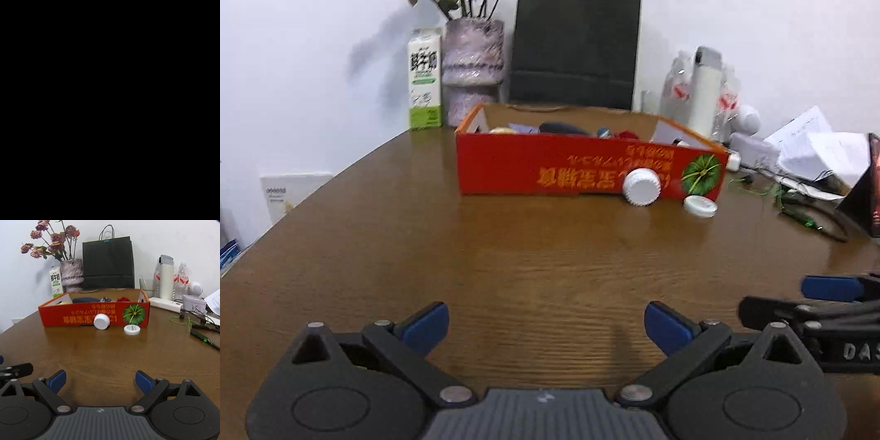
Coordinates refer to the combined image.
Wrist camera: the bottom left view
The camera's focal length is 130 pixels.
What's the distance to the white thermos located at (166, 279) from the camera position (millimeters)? 482 millimeters.
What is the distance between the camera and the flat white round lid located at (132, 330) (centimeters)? 30.1 centimeters.
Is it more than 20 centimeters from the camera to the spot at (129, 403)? No.
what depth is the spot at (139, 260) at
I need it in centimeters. 59.8 centimeters.
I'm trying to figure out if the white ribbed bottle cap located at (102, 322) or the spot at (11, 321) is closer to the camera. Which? The white ribbed bottle cap located at (102, 322).
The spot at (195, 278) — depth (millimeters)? 542 millimeters.
